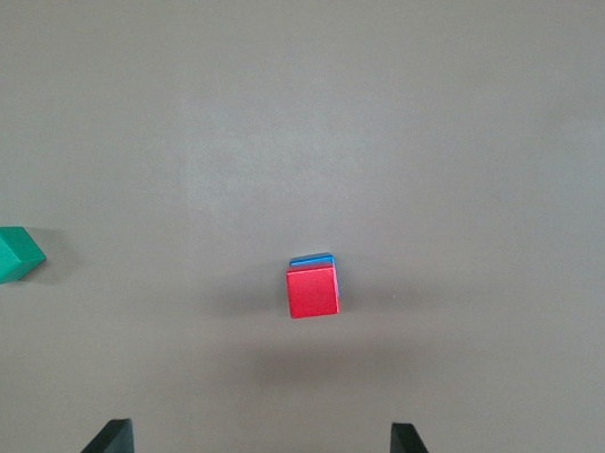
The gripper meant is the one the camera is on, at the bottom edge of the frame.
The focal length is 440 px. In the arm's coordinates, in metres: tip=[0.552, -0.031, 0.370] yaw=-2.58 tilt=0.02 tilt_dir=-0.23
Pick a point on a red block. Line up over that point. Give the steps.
Red block: at (312, 296)
Spot straight below the gripper: (286, 303)
Offset right in the image ≈ 0.027 m
Offset up in the image ≈ 0.008 m
Image right, in the arm's axes = (cos(yaw), sin(yaw)) = (cos(-2.58), sin(-2.58)) = (-0.846, -0.533)
Image up, in the arm's axes = (-sin(yaw), cos(yaw)) = (0.533, -0.846)
Move = offset right · image right + offset up · image up = 0.027 · (-0.846, -0.533) + 0.008 · (0.533, -0.846) = (-0.019, -0.021) m
Target = tip + move = (0.552, -0.031) + (-0.019, -0.021) = (0.533, -0.052) m
Distance to move = √((-0.019)² + (-0.021)²) = 0.028 m
Already lined up (within 0.02 m)? 0.028 ≥ 0.02, so no
